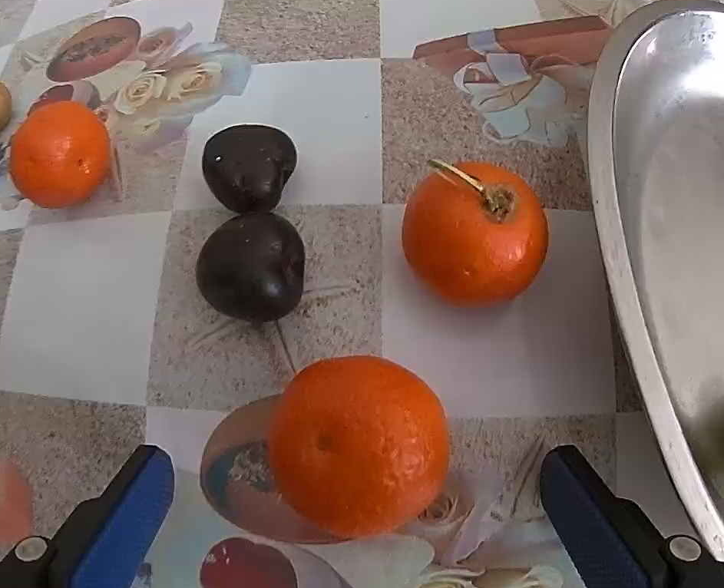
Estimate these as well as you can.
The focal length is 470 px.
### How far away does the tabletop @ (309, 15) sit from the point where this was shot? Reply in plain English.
Depth: 6.5 inches.

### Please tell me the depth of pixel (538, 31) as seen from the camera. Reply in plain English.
That's 6.3 inches.

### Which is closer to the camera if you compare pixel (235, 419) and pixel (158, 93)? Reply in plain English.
The nearer one is pixel (235, 419).

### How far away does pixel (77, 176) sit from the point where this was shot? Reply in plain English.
Estimated at 5.1 inches.

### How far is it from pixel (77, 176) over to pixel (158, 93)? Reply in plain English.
~2.0 inches

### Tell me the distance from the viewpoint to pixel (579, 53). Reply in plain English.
Somewhere near 6.1 inches.

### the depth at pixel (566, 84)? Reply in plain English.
Depth: 5.9 inches.

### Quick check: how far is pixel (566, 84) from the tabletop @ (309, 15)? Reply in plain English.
About 4.1 inches.

